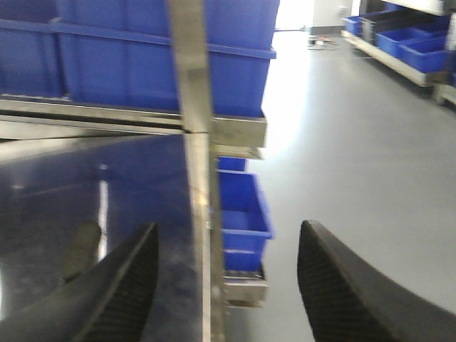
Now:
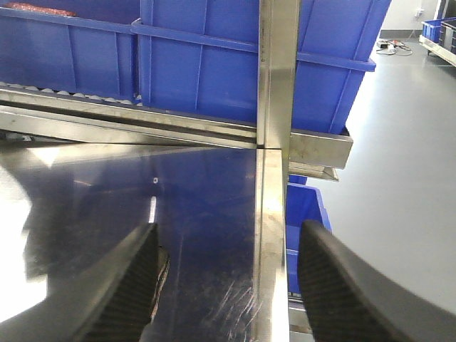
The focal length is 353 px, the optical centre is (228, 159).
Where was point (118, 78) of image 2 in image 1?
[44, 76]
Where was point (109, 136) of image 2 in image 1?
[41, 132]
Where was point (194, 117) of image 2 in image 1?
[123, 109]
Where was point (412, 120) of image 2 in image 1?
[340, 108]
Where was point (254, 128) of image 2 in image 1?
[180, 116]
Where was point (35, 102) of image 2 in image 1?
out of view
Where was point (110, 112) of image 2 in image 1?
[39, 109]
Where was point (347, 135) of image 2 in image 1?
[262, 116]
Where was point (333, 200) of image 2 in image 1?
[272, 185]
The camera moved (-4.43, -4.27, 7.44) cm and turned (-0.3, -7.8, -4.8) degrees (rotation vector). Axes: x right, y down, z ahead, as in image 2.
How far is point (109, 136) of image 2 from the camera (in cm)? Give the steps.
In image 1: (41, 132)
Lens distortion: small
Without the rotation = (41, 132) rotated by (0.3, 7.8, 4.8) degrees = (101, 119)
Disparity in y = 119 - 136 = -17 px
Pixels from centre = 119 - 159 = -40 px
Depth = (focal length * move down - pixels from centre * move ahead) / disparity = (353 * (-4.27) - (-40) * 7.44) / (-17) = (-1507.31 - (-297.6)) / (-17) = -1209.71 / (-17) = 71.2 cm
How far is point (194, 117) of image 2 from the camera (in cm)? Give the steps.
In image 1: (123, 109)
Lens distortion: small
Without the rotation = (123, 109) rotated by (0.3, 7.8, 4.8) degrees = (178, 102)
Disparity in x = 178 - 194 = -16 px
Pixels from centre = 178 - 228 = -50 px
Depth = (focal length * move right - pixels from centre * move ahead) / disparity = (353 * (-4.43) - (-50) * 7.44) / (-16) = (-1563.79 - (-372)) / (-16) = -1191.79 / (-16) = 74.5 cm
